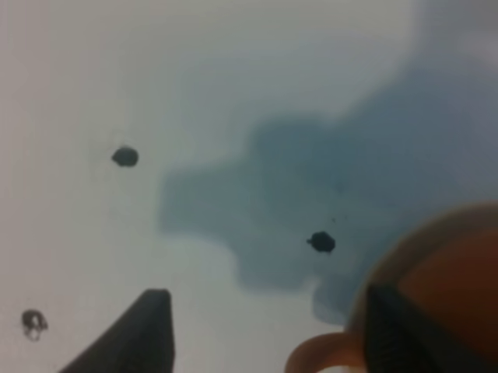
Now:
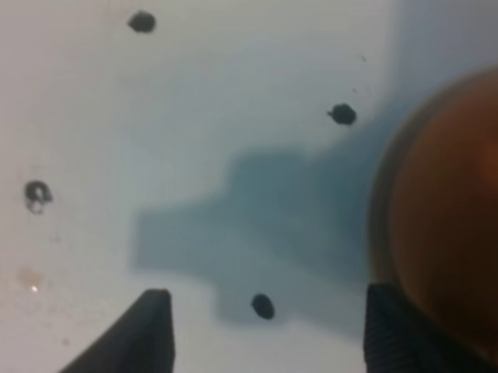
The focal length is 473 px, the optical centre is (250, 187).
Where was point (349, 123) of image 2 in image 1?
[329, 251]
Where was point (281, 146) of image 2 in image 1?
[262, 273]
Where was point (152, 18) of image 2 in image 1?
[135, 152]
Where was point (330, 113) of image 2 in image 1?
[309, 241]
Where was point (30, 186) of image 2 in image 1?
[26, 314]
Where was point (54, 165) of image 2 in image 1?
[48, 295]
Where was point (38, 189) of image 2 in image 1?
[34, 317]
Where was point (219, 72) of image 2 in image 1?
[200, 203]
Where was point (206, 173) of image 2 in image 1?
[191, 300]
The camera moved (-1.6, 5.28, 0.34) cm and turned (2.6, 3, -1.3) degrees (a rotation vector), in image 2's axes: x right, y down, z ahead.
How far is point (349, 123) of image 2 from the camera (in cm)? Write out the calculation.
Same point in image 1: (329, 251)
Lens distortion: small
Corrected for the turn = (329, 251) rotated by (-2.6, -3, 1.3) degrees = (303, 274)
Shift in y = 274 - 123 = 151 px
Pixels from centre = 274 - 187 = 87 px
Depth = (focal length · move down - pixels from centre · move ahead) / shift = (473 · 5.28 - 87 · 0.34) / 151 = (2497.44 - 29.58) / 151 = 2467.86 / 151 = 16.3 cm
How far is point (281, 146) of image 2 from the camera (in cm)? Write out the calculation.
Same point in image 1: (262, 273)
Lens distortion: small
Corrected for the turn = (262, 273) rotated by (-2.6, -3, 1.3) degrees = (235, 295)
Shift in y = 295 - 146 = 149 px
Pixels from centre = 295 - 187 = 108 px
Depth = (focal length · move down - pixels from centre · move ahead) / shift = (473 · 5.28 - 108 · 0.34) / 149 = (2497.44 - 36.72) / 149 = 2460.72 / 149 = 16.5 cm
